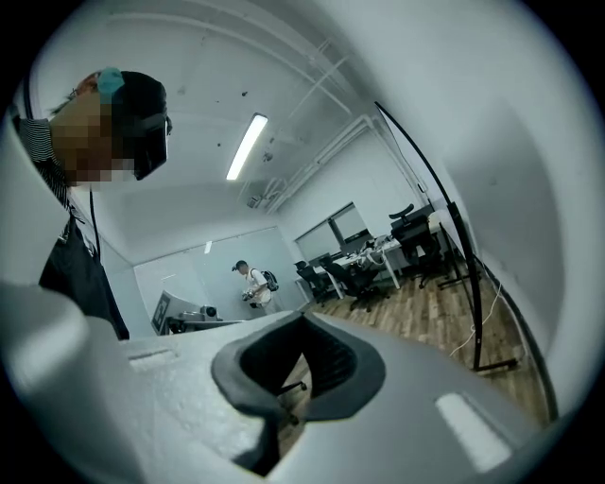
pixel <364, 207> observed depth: 103.3 in
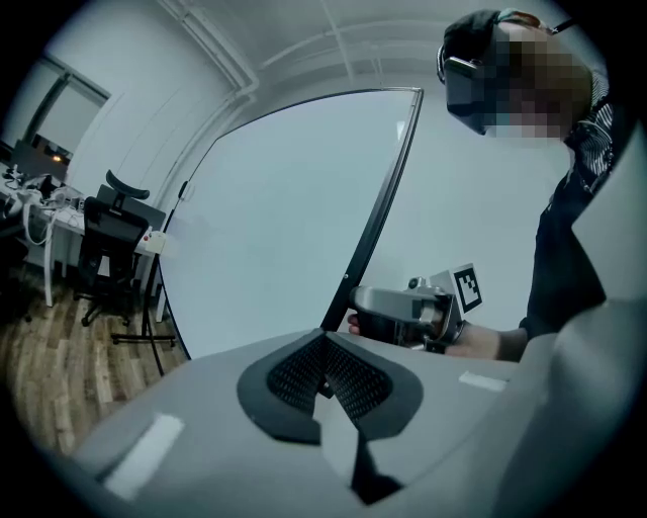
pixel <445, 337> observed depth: 6.2 in
